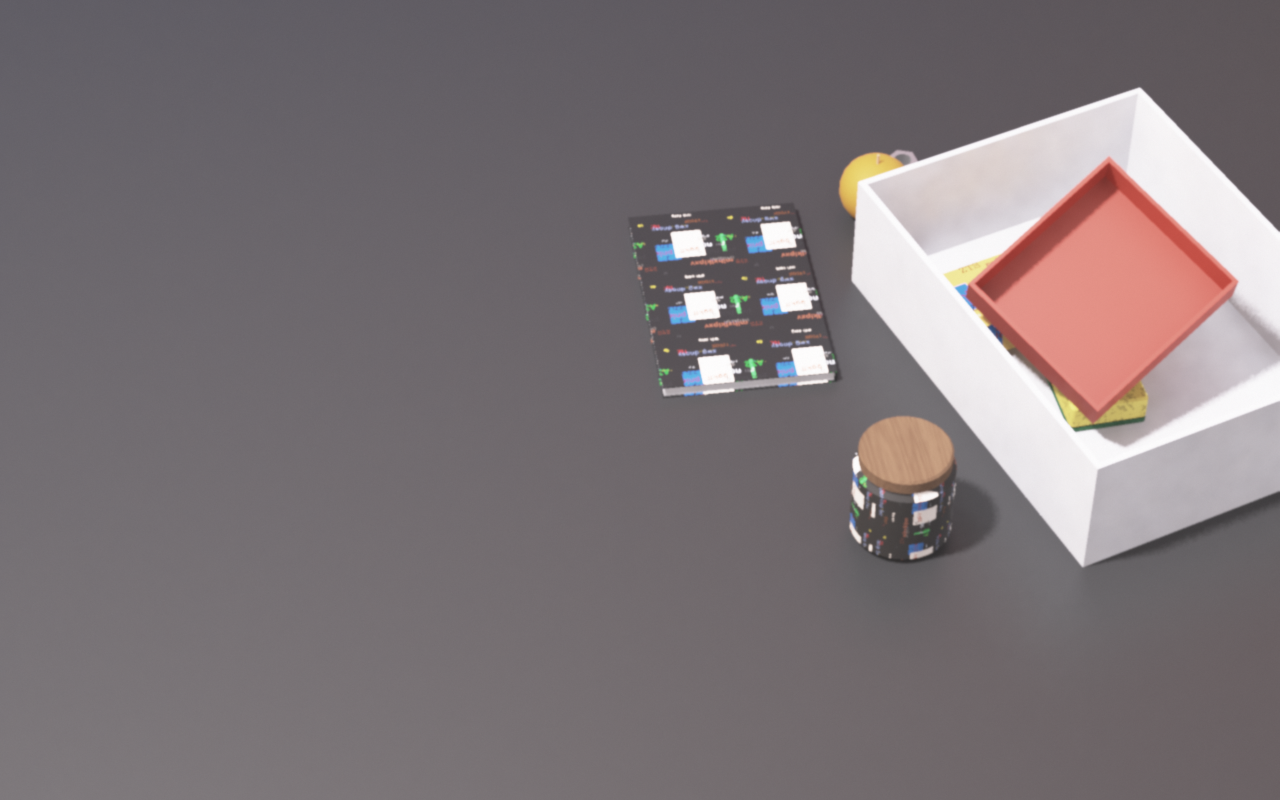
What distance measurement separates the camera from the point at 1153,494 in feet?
8.798

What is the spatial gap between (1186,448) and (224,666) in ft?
2.681

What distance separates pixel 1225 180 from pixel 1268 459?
0.289 metres

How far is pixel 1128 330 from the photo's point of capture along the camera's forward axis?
280.7cm

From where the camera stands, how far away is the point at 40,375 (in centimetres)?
286.6

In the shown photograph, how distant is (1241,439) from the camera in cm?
268.9

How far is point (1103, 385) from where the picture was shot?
9.167 ft

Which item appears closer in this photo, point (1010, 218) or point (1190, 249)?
point (1190, 249)

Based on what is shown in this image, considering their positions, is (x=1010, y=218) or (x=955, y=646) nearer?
(x=955, y=646)

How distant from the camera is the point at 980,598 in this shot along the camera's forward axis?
8.788ft

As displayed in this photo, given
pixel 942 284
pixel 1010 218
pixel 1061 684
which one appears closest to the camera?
pixel 1061 684

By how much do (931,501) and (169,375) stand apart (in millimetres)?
705

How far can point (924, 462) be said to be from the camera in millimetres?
2658

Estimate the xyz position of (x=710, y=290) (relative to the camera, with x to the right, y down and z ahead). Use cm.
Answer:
(6.5, -10.0, 292.9)

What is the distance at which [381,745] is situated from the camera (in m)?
2.565

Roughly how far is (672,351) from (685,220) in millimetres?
178

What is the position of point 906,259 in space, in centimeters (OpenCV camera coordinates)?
(23.6, -12.5, 283.2)
